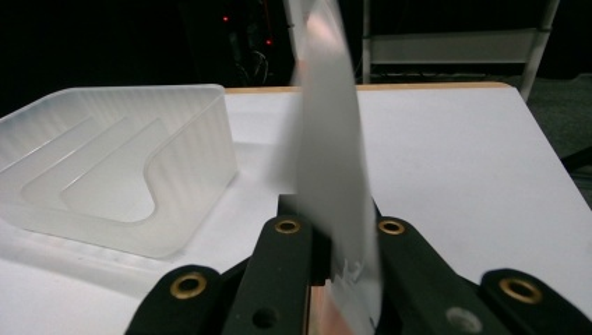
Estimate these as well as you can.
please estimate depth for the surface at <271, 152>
Around 34.6 cm
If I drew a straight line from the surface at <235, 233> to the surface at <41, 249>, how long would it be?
Around 18.6 cm
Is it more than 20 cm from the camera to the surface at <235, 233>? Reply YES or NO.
YES
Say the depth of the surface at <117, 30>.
Around 130.4 cm
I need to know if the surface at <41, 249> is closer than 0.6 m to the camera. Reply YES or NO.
YES
